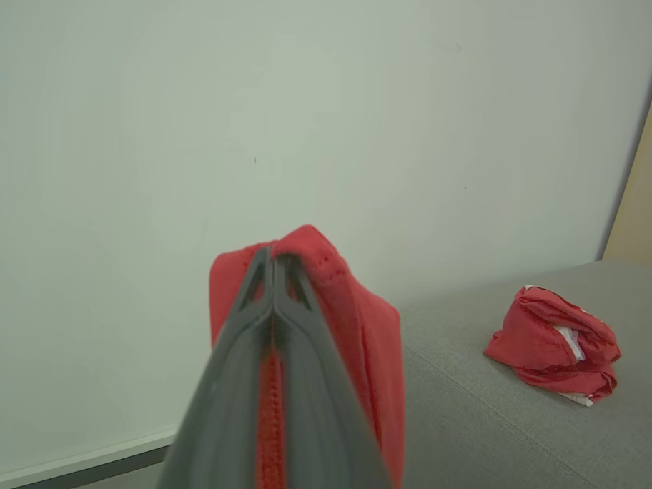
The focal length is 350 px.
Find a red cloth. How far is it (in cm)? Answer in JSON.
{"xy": [530, 347], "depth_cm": 46.1}
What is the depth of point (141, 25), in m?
0.46
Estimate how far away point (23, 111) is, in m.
0.43
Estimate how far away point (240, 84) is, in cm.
53.9
